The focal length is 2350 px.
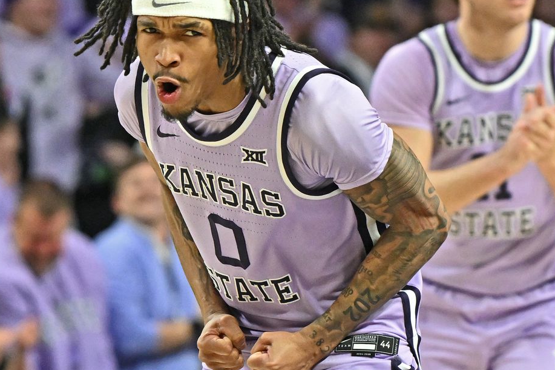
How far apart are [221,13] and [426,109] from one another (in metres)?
2.59

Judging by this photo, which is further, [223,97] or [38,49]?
[38,49]

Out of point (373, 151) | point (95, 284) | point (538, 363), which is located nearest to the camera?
point (373, 151)

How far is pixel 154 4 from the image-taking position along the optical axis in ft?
19.9

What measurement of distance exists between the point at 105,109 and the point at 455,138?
7.67 m

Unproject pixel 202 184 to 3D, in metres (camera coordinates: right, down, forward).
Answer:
(-0.21, 0.00, 6.67)

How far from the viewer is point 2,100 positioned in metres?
14.9

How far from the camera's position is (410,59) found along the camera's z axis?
341 inches

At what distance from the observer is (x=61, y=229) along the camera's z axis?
1352 centimetres

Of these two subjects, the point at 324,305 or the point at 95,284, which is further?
the point at 95,284

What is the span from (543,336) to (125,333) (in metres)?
5.38

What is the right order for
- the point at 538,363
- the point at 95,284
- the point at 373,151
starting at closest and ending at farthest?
the point at 373,151, the point at 538,363, the point at 95,284

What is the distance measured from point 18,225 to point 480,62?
5.11m

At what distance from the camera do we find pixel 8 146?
1475 centimetres

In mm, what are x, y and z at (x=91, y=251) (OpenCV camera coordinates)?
(-1088, 389, 13696)

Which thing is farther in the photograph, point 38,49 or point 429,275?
point 38,49

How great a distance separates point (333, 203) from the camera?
6.46 metres

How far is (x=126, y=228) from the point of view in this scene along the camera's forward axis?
44.9ft

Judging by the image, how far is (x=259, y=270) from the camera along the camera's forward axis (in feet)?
21.7

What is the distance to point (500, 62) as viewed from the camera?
8.80 meters

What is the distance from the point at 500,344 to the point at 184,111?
2686mm

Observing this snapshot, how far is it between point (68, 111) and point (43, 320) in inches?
112

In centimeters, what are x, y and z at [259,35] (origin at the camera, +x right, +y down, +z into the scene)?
(-5, -40, 630)
